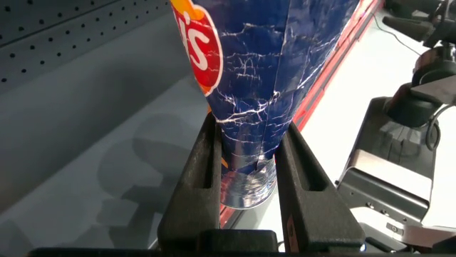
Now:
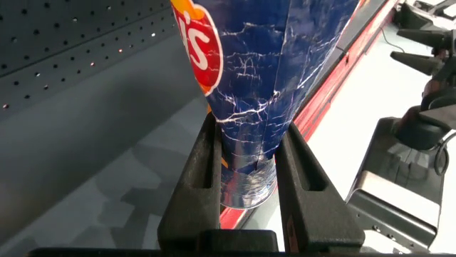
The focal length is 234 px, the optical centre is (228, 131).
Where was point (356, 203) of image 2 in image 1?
[349, 181]
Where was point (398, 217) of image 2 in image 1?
[391, 193]
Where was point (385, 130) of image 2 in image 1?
[377, 110]
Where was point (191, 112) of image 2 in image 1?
[178, 92]
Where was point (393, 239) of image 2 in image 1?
[386, 215]
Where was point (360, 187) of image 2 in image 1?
[354, 165]
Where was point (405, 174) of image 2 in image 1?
[398, 151]
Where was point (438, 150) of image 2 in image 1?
[429, 126]
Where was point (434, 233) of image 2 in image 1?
[427, 207]
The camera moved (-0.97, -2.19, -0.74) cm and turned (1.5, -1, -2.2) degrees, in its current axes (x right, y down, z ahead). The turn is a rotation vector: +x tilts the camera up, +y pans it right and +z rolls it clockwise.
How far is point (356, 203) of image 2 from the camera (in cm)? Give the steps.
Same point in image 1: (349, 181)
Lens distortion: small
Without the rotation = (349, 181) rotated by (-1.5, 1, 2.2) degrees = (353, 193)
Disparity in y = 193 - 203 = -10 px
Pixels from centre = 193 - 131 = 62 px
Depth = (focal length * move down - pixels from centre * move ahead) / disparity = (234 * (-2.19) - 62 * (-0.74)) / (-10) = (-512.46 - (-45.88)) / (-10) = -466.58 / (-10) = 46.7 cm
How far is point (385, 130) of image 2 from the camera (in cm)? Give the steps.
Same point in image 1: (377, 110)
Lens distortion: small
Without the rotation = (377, 110) rotated by (-1.5, 1, 2.2) degrees = (383, 122)
Disparity in y = 122 - 130 = -8 px, too small to triangulate
Estimated depth ~ 57.1 cm
